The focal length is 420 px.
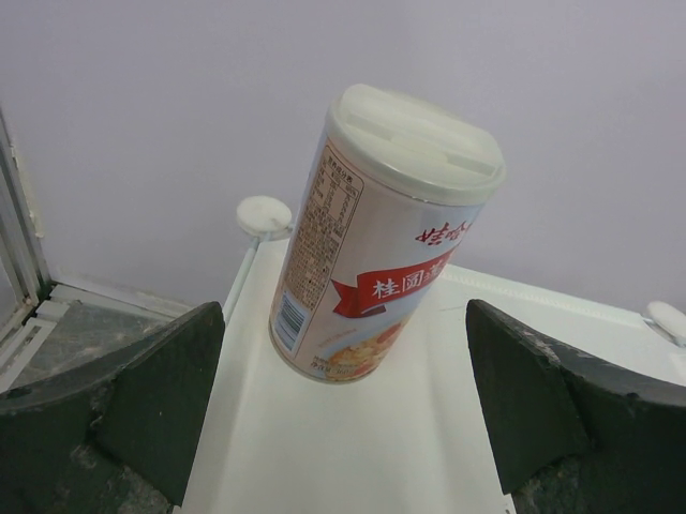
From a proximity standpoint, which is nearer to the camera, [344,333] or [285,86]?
[344,333]

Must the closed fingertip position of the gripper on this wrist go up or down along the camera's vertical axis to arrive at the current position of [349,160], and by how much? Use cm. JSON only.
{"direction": "up", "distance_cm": 5.0}

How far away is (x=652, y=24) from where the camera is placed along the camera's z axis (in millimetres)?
309

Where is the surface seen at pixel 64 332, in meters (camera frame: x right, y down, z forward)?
(-0.350, 0.094, 0.508)

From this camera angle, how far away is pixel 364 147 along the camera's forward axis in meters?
0.131

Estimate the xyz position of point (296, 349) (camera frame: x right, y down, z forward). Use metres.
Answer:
(-0.025, 0.043, 0.192)

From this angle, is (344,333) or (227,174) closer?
(344,333)

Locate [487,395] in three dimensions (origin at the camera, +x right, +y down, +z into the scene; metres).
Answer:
(0.041, 0.042, 0.126)

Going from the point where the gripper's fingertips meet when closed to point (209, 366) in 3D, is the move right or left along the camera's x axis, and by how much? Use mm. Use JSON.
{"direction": "left", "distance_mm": 42}

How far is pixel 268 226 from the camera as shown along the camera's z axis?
0.263 metres

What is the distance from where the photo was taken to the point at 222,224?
46.9 cm

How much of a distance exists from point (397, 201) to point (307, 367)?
10.0 cm

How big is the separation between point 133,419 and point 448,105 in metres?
0.344

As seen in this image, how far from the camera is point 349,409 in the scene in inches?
7.68

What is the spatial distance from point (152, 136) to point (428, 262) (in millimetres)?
360

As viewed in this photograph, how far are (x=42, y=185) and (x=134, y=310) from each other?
18.7 cm

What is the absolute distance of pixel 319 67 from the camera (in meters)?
0.351

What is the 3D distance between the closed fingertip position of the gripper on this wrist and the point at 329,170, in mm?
49

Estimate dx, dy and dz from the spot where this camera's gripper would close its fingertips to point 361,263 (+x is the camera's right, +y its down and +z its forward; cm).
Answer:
(0.7, -1.6, 0.1)

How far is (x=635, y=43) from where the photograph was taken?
31.8 cm

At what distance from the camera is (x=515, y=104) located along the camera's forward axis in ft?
1.161

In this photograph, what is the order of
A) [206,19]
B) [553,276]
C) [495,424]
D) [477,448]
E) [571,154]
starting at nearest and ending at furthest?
[495,424] < [477,448] < [206,19] < [571,154] < [553,276]

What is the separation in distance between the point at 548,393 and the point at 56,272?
0.632m

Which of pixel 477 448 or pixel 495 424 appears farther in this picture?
pixel 477 448

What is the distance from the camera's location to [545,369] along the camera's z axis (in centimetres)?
8.9

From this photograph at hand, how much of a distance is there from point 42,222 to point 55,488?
21.33 inches

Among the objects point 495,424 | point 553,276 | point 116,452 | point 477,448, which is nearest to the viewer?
point 116,452
